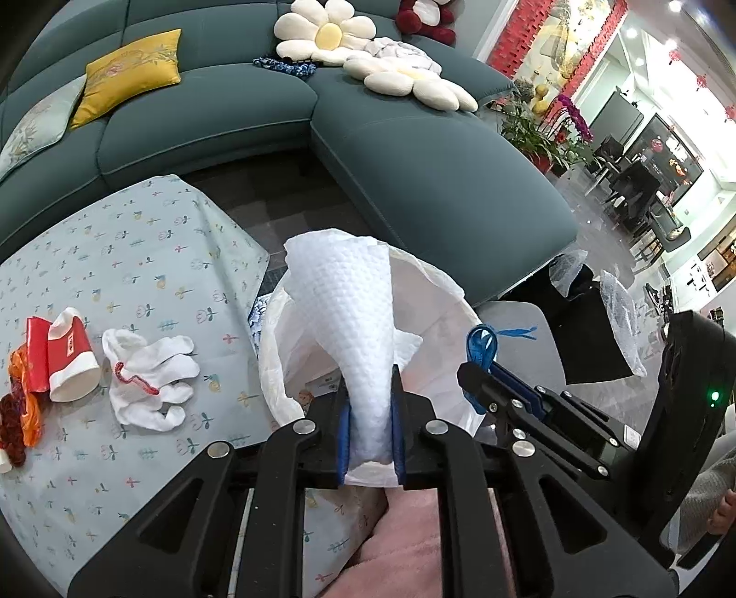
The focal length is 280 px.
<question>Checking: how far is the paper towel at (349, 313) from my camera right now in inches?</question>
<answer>4.2 inches</answer>
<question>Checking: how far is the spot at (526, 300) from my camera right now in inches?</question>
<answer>32.1 inches</answer>
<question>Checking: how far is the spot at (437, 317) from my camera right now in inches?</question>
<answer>14.6 inches</answer>
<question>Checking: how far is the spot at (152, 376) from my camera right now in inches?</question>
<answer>8.1 inches</answer>
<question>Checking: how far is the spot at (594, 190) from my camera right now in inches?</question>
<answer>119.8 inches</answer>
